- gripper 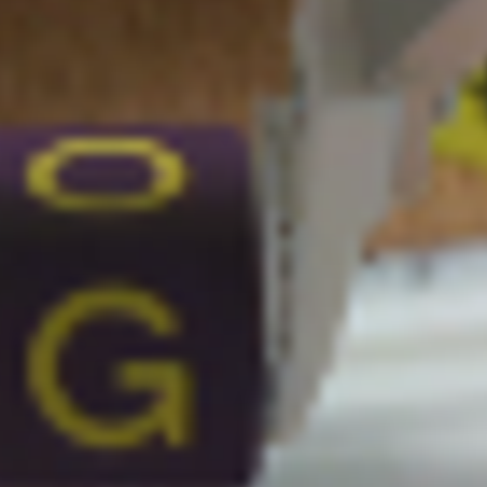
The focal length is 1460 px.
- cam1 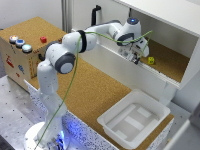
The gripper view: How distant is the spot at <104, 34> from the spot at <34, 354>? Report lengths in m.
0.17 m
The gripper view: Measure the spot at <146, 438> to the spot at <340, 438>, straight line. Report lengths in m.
0.07 m
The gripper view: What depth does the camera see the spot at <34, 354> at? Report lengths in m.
0.17 m
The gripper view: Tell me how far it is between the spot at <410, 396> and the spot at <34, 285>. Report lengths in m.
0.10 m
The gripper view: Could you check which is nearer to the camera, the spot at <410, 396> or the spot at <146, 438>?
The spot at <146, 438>
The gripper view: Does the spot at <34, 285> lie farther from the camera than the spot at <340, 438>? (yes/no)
No
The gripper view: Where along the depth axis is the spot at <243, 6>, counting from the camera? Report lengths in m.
0.34 m
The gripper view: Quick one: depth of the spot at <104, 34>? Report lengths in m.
0.33 m
